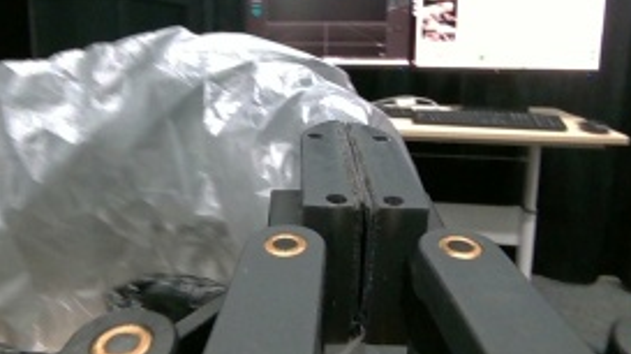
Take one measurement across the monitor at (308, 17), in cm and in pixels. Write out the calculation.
Real size ~ 60.1 cm
Endpoints: (246, 17), (410, 17)
Apparent size = 410 - 246 = 164 px
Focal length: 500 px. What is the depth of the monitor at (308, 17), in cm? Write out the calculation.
Depth = focal length * real size / apparent size = 500 * 60.1 / 164 = 183.2 cm
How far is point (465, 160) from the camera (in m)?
1.936
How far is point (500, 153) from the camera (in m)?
1.866
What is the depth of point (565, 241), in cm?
200.5
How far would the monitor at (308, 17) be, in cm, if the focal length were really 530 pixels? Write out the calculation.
Depth = focal length * real size / apparent size = 530 * 60.1 / 164 = 194.2 cm
